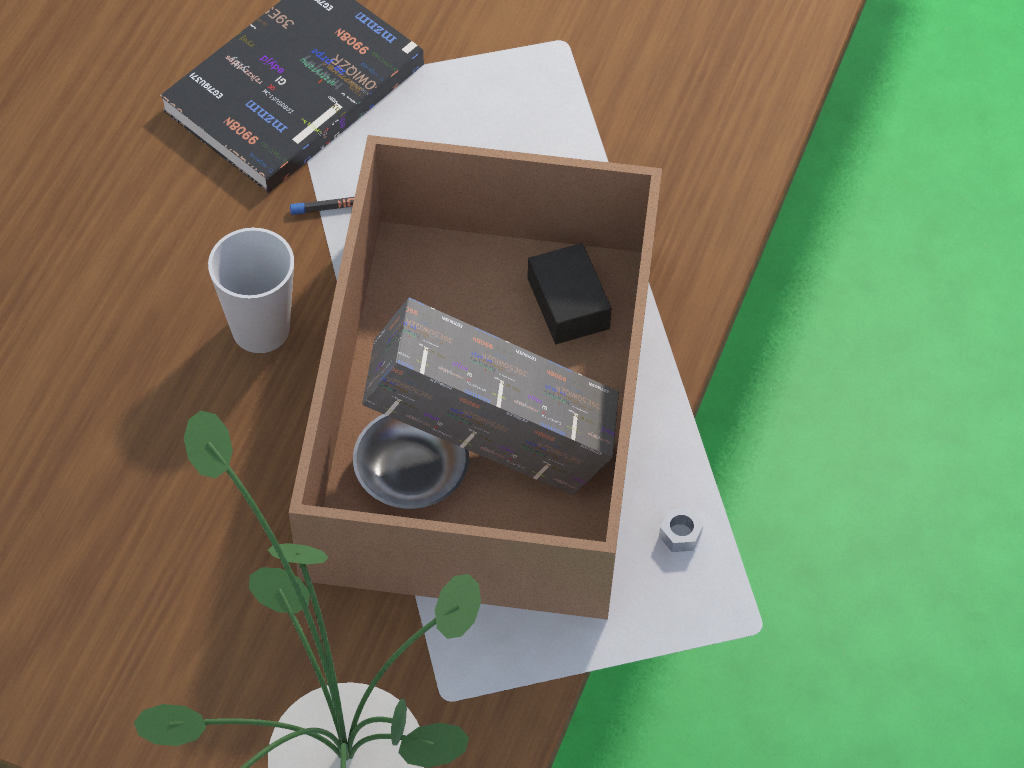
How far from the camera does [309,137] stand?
6.893 feet

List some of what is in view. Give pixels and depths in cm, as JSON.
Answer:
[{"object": "bowl", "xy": [407, 464], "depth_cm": 193.7}, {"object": "nut", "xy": [685, 520], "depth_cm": 191.1}]

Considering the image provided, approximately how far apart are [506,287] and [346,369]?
6.93 inches

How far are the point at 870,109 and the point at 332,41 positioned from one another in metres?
1.09

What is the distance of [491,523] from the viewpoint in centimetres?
191.3

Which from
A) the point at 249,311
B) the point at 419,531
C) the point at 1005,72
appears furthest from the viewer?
the point at 1005,72

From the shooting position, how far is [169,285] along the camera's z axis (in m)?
2.04

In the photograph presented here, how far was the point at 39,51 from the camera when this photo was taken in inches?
85.82

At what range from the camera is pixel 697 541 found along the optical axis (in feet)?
6.25

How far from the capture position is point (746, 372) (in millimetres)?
2807

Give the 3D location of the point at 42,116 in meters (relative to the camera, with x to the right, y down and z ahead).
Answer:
(-0.445, -0.254, 2.138)

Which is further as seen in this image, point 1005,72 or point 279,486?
point 1005,72

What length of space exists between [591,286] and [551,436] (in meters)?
0.20

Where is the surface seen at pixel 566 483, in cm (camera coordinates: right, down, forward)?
(4.6, 8.4, 190.4)

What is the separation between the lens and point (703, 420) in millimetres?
2770

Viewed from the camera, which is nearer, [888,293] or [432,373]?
[432,373]

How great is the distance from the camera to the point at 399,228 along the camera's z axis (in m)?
2.07

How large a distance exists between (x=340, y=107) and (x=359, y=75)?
4.2 centimetres
